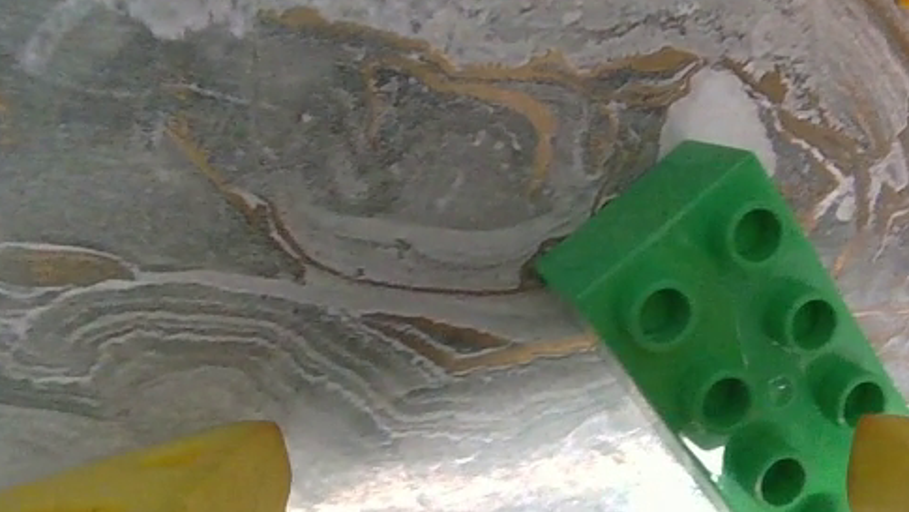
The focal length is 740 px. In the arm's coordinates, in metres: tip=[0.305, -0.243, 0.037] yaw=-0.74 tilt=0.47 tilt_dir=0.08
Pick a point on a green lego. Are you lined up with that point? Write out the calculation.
Green lego: at (698, 276)
Where the gripper would land: (518, 397)
Gap right in the image: about 0.019 m
Gap up in the image: about 0.021 m
Image right, in the arm's axes = (cos(yaw), sin(yaw)) = (cos(-0.74), sin(-0.74)) = (0.738, -0.674)
Image up, in the arm's axes = (-sin(yaw), cos(yaw)) = (0.674, 0.738)
Move = gap right * image right + gap up * image up = 0.019 * (0.738, -0.674) + 0.021 * (0.674, 0.738) = (0.028, 0.003) m
Goal = tip + move = (0.305, -0.243) + (0.028, 0.003) = (0.333, -0.240) m
Length of the move = sqrt(0.028^2 + 0.003^2) = 0.028 m
Lined up (within 0.02 m)? 0.028 >= 0.02, so no
